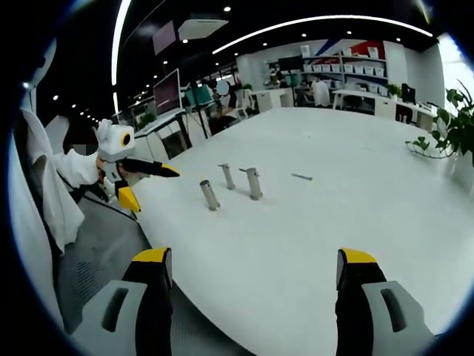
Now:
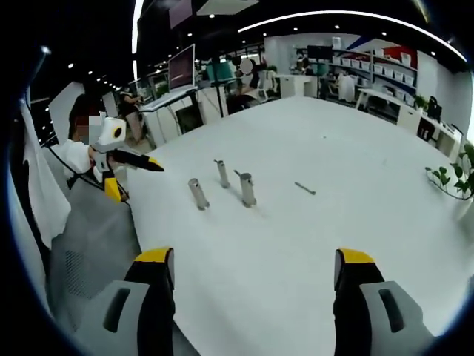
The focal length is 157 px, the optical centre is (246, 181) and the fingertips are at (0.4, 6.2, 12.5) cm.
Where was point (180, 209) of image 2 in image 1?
[193, 212]
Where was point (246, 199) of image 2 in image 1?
[253, 193]
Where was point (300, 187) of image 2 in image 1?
[298, 176]
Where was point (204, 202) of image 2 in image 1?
[215, 202]
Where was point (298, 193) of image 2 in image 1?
[297, 182]
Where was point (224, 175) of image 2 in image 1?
[228, 177]
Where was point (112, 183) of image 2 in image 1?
[127, 192]
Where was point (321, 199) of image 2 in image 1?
[317, 185]
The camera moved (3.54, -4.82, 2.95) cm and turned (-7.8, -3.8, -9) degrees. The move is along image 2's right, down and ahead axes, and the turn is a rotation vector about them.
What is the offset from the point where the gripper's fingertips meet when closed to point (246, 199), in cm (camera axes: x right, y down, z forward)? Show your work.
In image 1: (253, 193)
Lens distortion: small
With the camera's turn undone = (253, 193) rotated by (7.8, 3.8, 9) degrees = (263, 173)
Disparity in y = 173 − 199 = -26 px
Pixels from centre = 173 − 181 = -8 px
Depth = (focal length × move down − pixels from centre × move ahead) ÷ disparity = (157 × (-4.82) − (-8) × 2.95) ÷ (-26) = (-756.74 − (-23.6)) ÷ (-26) = -733.14 ÷ (-26) = 28.2 cm
Right of the camera = (x − centre x) × depth ÷ focal length = (246 − 246) × 28.2 ÷ 157 = 0.0 cm
Down from the camera = (y − centre y) × depth ÷ focal length = (199 − 181) × 28.2 ÷ 157 = 3.2 cm
From the fingertips = (right, down, depth) − fingertips = (0.0, 3.2, 28.2) − (0.4, 6.2, 12.5) = (-0.4, -3.0, 15.7) cm
Between the fingers? no
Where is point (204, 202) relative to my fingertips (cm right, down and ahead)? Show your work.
In image 1: (215, 202)
Lens distortion: small
With the camera's turn undone = (215, 202) rotated by (7.8, 3.8, 9) degrees = (225, 176)
Disparity in y = 176 − 202 = -26 px
Pixels from centre = 176 − 181 = -5 px
Depth = (focal length × move down − pixels from centre × move ahead) ÷ disparity = (157 × (-4.82) − (-5) × 2.95) ÷ (-26) = (-756.74 − (-14.75)) ÷ (-26) = -741.99 ÷ (-26) = 28.5 cm
Right of the camera ≈ -7.8 cm
Down from the camera ≈ 3.8 cm
From the fingertips = (right, down, depth) − fingertips = (-7.8, 3.8, 28.5) − (0.4, 6.2, 12.5) = (-8.2, -2.4, 16.0) cm
Between the fingers? no
